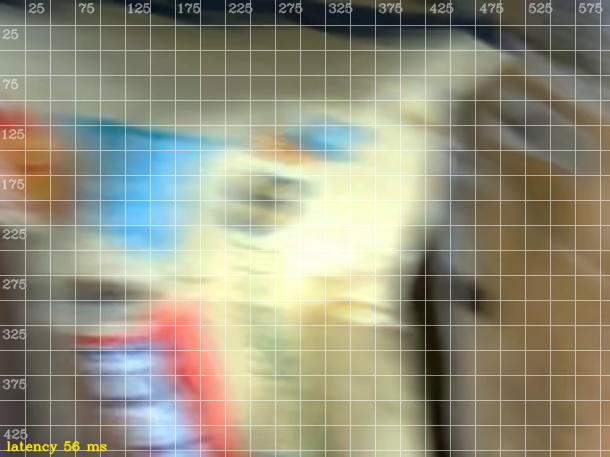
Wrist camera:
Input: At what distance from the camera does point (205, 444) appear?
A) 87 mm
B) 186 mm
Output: B) 186 mm
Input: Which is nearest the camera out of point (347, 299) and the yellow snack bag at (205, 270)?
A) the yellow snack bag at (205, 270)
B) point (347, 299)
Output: A) the yellow snack bag at (205, 270)
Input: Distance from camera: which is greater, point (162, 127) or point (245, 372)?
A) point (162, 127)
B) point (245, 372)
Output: B) point (245, 372)
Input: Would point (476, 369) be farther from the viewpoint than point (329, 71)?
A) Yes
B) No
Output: A) Yes
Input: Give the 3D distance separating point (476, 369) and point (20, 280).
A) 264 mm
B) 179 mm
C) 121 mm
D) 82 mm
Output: C) 121 mm
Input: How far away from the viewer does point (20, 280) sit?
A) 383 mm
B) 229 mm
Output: B) 229 mm
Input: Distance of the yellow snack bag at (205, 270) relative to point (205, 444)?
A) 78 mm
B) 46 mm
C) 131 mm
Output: B) 46 mm
